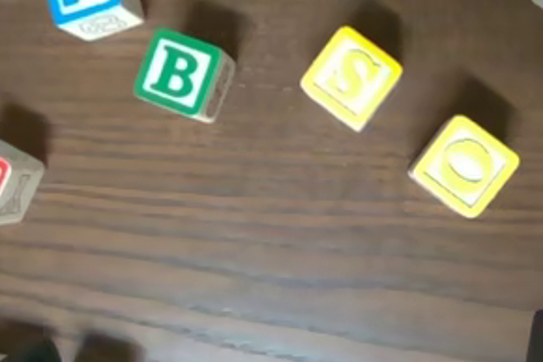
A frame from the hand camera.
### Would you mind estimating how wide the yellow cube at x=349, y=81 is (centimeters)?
approx. 3.1 cm

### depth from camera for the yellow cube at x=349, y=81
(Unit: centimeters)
approx. 23.7 cm

